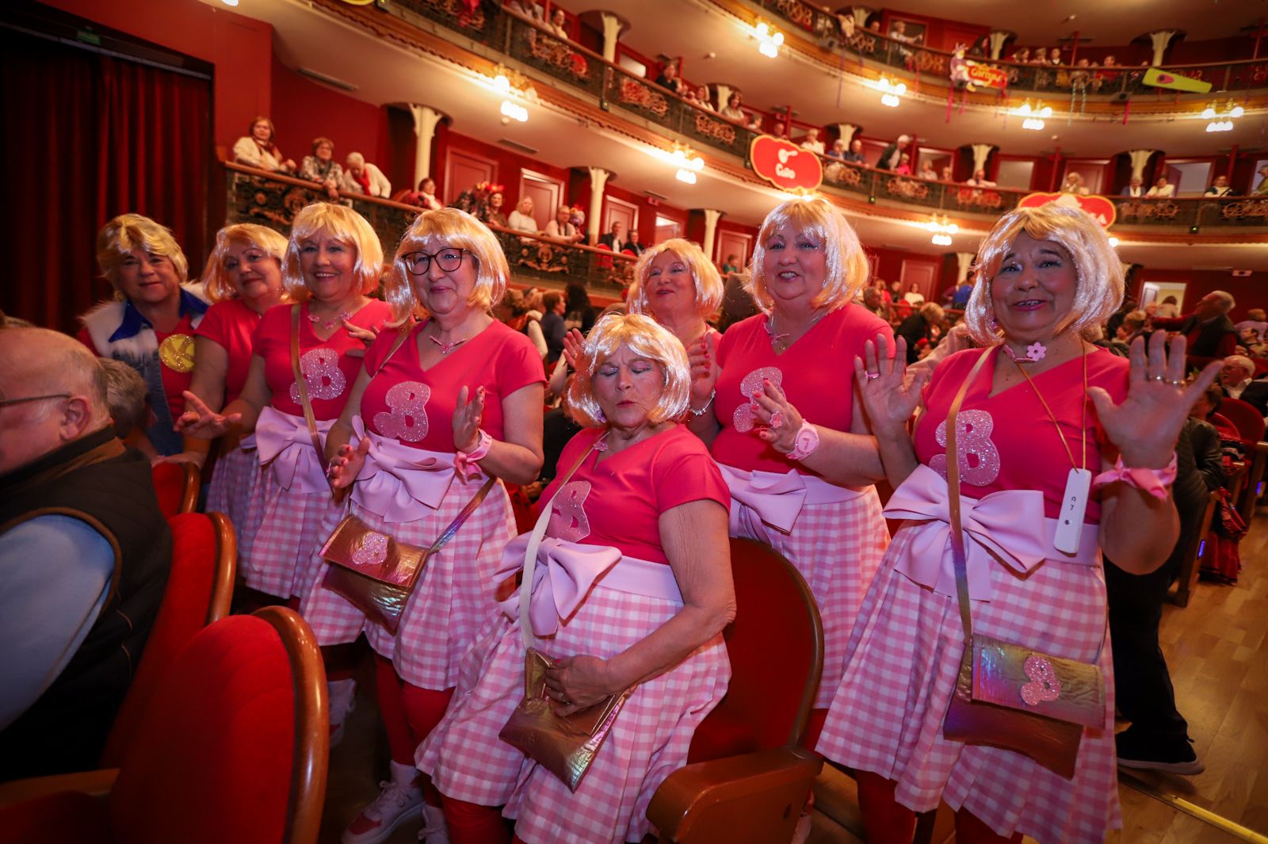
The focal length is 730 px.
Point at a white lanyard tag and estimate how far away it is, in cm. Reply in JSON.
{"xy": [1073, 511], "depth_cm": 116.5}
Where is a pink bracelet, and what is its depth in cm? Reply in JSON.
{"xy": [1139, 478], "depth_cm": 105.4}
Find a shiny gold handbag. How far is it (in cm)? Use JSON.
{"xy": [1014, 670], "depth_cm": 119.2}
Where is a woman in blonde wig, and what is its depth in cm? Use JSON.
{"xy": [803, 416], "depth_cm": 159.0}
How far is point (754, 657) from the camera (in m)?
1.375
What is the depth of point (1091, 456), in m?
1.214
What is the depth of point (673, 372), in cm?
140.4
